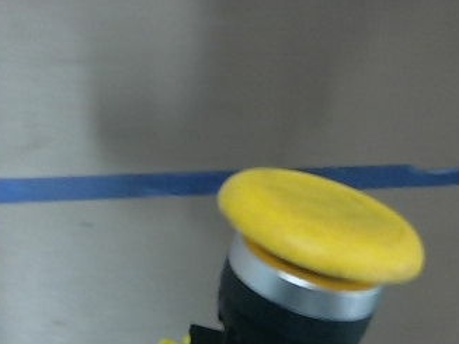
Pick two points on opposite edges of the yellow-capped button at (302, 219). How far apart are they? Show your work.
True span ≈ 4.5 cm
Endpoints: (221, 191), (421, 261)
Apparent span = √((421 − 221)² + (261 − 191)²) = 212 px
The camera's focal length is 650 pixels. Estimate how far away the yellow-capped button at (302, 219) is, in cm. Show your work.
Depth = focal length × true span / apparent span = 650 × 4.5 / 212 = 13.8 cm
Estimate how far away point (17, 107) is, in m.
0.246
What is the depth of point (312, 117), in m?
0.258
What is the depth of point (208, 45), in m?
0.247
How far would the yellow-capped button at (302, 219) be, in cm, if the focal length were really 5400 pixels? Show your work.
Depth = focal length × true span / apparent span = 5400 × 4.5 / 212 = 114.6 cm
